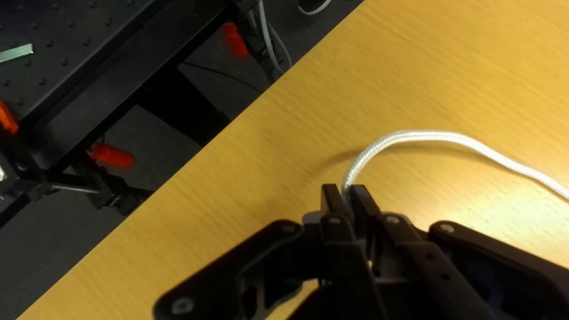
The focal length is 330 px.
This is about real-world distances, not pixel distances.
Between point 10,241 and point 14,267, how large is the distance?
0.107m

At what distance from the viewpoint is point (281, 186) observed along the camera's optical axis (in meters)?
0.254

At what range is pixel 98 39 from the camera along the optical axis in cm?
28.4

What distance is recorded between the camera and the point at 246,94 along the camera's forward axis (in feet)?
3.951

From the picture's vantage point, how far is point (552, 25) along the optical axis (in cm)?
24.4

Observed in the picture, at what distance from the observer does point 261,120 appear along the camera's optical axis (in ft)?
0.872

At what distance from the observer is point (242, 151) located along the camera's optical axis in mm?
264

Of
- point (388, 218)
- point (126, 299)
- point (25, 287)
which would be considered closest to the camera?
point (388, 218)

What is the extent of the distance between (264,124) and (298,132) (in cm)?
2.9

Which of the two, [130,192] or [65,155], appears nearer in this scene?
[65,155]

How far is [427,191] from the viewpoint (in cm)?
23.8

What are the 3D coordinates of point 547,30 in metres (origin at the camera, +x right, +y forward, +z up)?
(0.196, 0.244, 0.098)

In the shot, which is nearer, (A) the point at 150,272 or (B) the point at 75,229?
(A) the point at 150,272

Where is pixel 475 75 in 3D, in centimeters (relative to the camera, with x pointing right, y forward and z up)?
(14.3, 24.7, 6.5)

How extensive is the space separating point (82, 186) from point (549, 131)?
0.386 meters

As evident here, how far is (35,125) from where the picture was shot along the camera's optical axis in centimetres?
28.9

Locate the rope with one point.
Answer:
(426,135)

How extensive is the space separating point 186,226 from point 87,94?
5.89 inches
